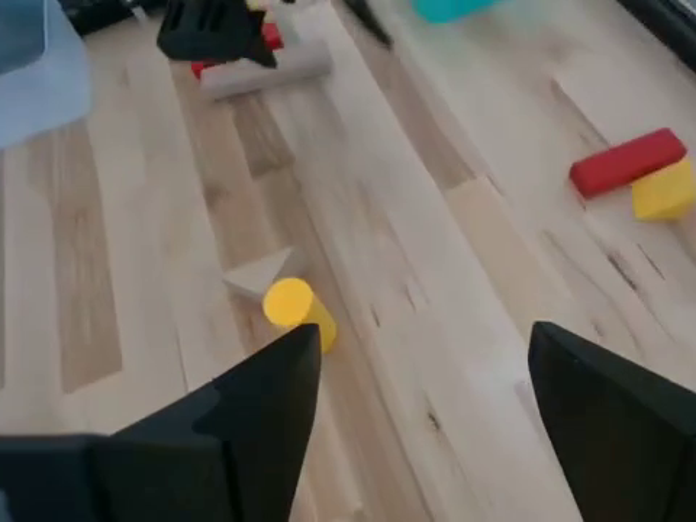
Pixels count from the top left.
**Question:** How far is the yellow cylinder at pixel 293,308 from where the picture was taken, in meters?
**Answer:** 0.274 meters

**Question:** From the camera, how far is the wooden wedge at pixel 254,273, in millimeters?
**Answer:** 327 millimeters

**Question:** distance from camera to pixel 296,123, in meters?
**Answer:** 0.421 meters

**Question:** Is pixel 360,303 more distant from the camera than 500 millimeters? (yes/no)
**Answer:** No

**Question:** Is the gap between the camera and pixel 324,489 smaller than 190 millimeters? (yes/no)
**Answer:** No

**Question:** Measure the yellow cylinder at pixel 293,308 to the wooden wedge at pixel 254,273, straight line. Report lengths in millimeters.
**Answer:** 65 millimeters

